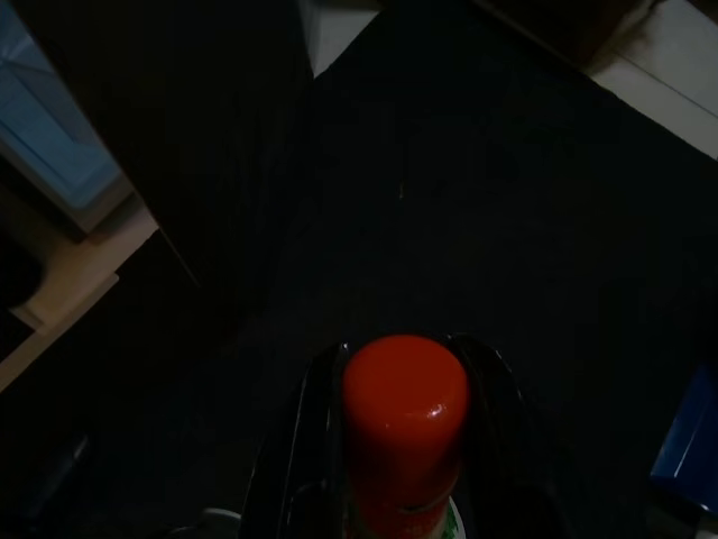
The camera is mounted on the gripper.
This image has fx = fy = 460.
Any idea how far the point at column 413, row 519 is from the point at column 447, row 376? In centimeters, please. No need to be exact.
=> 3 cm
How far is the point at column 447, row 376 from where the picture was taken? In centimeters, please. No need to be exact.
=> 8 cm
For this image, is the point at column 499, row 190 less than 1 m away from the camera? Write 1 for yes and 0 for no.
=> 1
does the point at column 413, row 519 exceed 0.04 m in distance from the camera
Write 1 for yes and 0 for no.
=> 1
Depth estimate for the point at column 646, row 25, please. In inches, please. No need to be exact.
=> 23 in
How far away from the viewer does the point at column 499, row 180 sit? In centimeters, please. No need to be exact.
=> 48 cm
